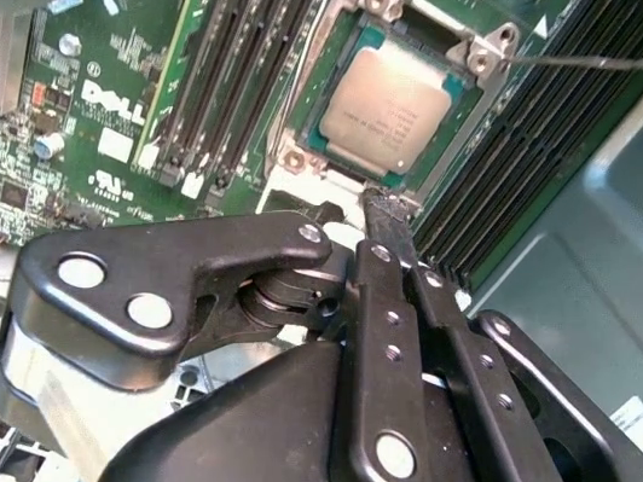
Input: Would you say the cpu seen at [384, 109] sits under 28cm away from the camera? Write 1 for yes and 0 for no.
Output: 1
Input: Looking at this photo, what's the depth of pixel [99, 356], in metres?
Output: 0.066m
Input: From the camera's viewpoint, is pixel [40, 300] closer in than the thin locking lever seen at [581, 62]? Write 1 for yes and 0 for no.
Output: 1
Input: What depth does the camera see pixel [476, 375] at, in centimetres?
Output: 8.8cm
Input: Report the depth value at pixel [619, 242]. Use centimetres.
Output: 17.3cm
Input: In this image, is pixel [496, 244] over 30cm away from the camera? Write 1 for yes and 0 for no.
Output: 0
